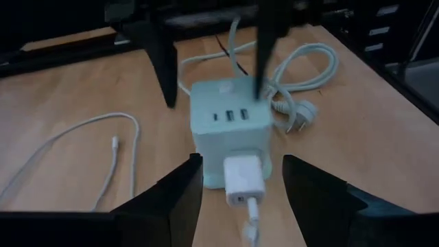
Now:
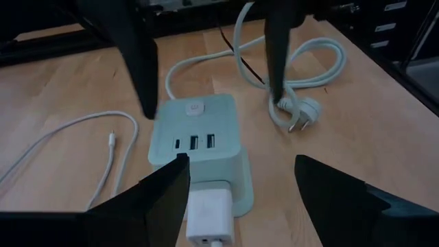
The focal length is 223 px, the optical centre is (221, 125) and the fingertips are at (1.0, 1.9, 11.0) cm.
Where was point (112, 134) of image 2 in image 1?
[115, 136]
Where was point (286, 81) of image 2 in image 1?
[281, 84]
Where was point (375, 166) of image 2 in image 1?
[367, 165]
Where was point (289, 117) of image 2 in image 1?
[286, 119]
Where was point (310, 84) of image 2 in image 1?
[304, 87]
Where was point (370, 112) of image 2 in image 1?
[363, 113]
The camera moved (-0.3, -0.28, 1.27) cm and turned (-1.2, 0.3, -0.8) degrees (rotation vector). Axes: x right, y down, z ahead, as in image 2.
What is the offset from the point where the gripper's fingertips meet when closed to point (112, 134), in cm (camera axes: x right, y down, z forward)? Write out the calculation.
In image 1: (115, 136)
Lens distortion: small
Corrected for the turn = (115, 136) rotated by (1.2, -0.3, 0.8) degrees = (114, 130)
Parallax in y = 130 − 134 = -4 px, too small to triangulate
Depth ≈ 29.5 cm
Right of the camera = (x − centre x) × depth / focal length = (112 − 221) × 29.5 / 223 = -14.4 cm
Down from the camera = (y − centre y) × depth / focal length = (134 − 125) × 29.5 / 223 = 1.2 cm
Offset = (right, down, depth) − fingertips = (-14.4, 1.2, 29.5) − (1.0, 1.9, 11.0) = (-15.4, -0.7, 18.5) cm
Would closing now pinch that exact spot? no
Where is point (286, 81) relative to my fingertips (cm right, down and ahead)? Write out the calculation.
In image 1: (281, 84)
Lens distortion: small
Corrected for the turn = (281, 84) rotated by (1.2, -0.3, 0.8) degrees = (281, 80)
Parallax in x = 281 − 286 = -5 px, too small to triangulate
Depth ≈ 31.3 cm
Right of the camera = (x − centre x) × depth / focal length = (286 − 221) × 31.3 / 223 = 9.1 cm
Down from the camera = (y − centre y) × depth / focal length = (81 − 125) × 31.3 / 223 = -6.2 cm
Offset = (right, down, depth) − fingertips = (9.1, -6.2, 31.3) − (1.0, 1.9, 11.0) = (8.1, -8.1, 20.3) cm
Would closing now pinch that exact spot? no
